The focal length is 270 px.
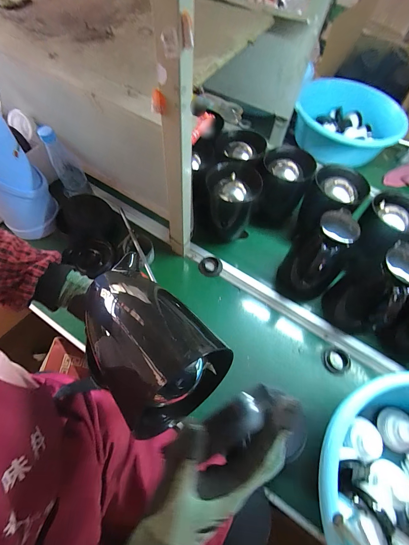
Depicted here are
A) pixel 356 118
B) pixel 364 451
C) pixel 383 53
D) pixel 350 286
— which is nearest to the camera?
pixel 364 451

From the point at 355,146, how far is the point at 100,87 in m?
0.770

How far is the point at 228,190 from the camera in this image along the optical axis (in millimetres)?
653

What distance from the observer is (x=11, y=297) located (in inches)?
14.54

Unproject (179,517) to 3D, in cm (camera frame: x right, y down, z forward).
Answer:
(-1.9, 18.8, 20.7)

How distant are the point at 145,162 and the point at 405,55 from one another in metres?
2.121

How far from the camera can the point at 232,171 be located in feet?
2.146

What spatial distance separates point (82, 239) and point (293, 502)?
709 mm

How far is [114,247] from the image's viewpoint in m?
0.688

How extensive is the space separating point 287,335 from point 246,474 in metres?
0.452

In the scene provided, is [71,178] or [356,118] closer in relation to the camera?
[71,178]

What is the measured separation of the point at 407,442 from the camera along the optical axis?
1.635ft

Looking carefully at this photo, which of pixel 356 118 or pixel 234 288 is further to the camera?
pixel 356 118

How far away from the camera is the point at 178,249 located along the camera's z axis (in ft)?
2.354

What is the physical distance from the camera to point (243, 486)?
0.221 m

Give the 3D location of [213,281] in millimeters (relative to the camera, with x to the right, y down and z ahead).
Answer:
(24, 24, 702)

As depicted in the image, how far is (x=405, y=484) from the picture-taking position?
1.520 feet

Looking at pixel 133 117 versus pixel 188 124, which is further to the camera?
pixel 133 117

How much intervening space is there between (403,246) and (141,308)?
531 millimetres

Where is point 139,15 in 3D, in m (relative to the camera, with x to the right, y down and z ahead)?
(-0.156, -0.623, 0.653)

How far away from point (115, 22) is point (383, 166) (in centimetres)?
95.8

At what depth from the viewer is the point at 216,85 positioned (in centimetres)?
92.2

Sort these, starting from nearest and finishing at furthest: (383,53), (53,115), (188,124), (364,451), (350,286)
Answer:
(188,124), (364,451), (350,286), (53,115), (383,53)
